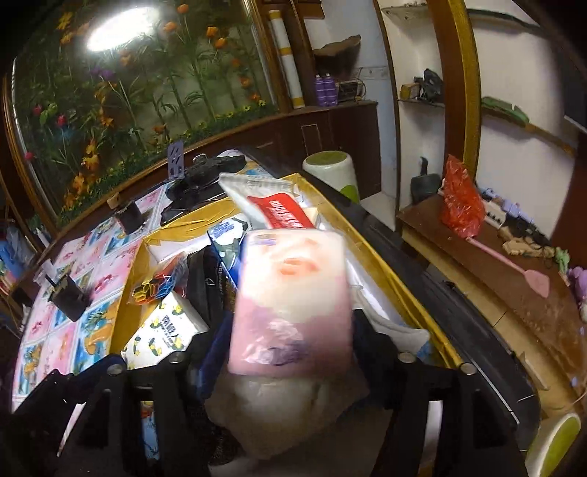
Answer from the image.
Operator: Not the length, the width: how wide is the pink tissue pack at <292, 310>, in inches? Number only.
Robot: 2.1
